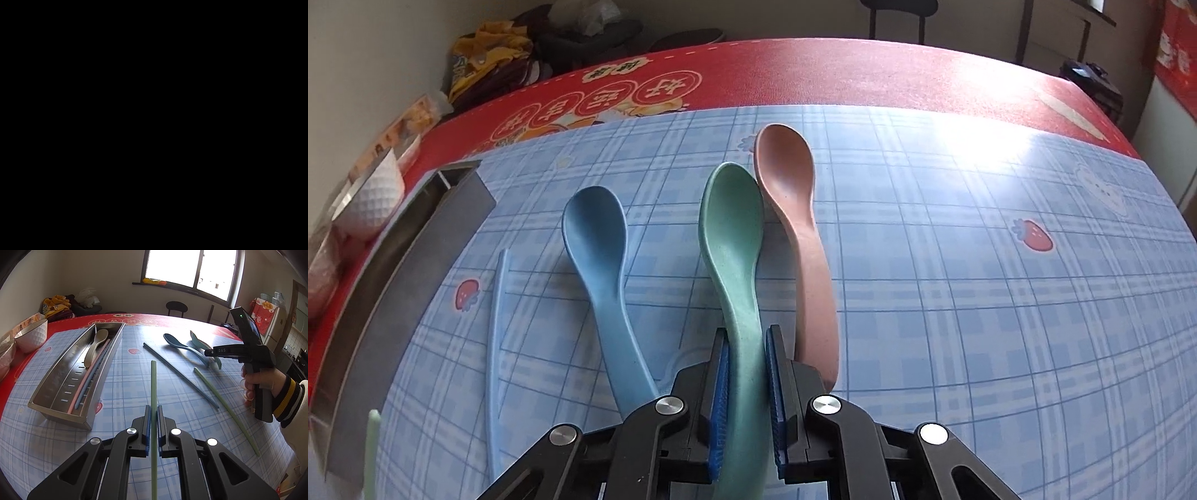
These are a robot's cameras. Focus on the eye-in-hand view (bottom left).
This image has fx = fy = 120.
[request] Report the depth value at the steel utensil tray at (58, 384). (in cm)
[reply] Approximately 15.1 cm.
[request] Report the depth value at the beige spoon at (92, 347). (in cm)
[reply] Approximately 22.0 cm.
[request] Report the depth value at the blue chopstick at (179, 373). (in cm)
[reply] Approximately 22.4 cm.
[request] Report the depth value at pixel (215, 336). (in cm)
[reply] Approximately 46.5 cm.
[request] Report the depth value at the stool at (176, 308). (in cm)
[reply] Approximately 111.7 cm.
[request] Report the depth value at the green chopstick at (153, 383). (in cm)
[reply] Approximately 14.1 cm.
